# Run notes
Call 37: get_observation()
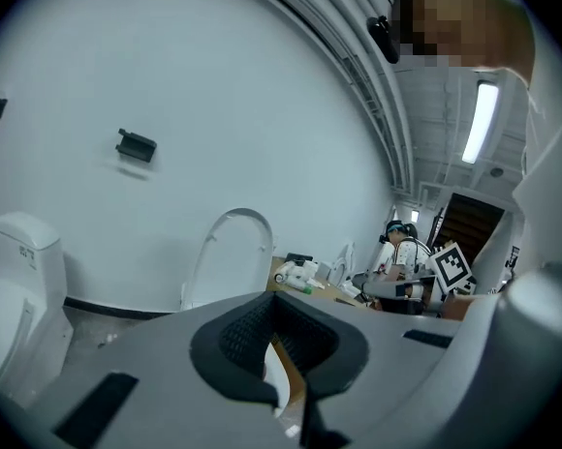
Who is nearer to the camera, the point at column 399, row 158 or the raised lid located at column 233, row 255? I'd say the raised lid located at column 233, row 255.
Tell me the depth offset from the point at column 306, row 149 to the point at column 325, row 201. About 310 millimeters further away.
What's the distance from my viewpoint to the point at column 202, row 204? I'd estimate 718 millimeters.
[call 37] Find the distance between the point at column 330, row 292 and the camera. Approximately 938 millimeters.
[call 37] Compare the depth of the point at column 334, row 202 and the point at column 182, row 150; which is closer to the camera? The point at column 182, row 150 is closer to the camera.
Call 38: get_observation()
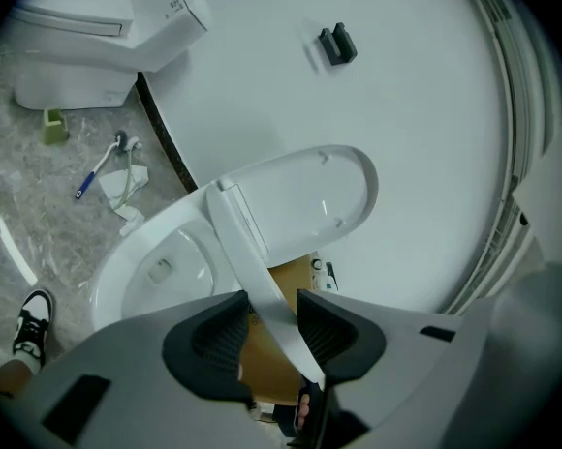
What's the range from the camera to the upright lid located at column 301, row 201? Looks like 524 millimeters.
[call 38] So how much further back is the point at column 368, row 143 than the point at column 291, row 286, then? About 92 millimeters further away.
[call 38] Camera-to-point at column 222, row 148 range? I'd say 676 millimeters.
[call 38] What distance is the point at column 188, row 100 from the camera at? Roughly 531 millimeters.
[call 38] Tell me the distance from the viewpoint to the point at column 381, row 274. Around 1073 millimeters.
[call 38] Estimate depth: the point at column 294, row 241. Somewhere near 584 millimeters.
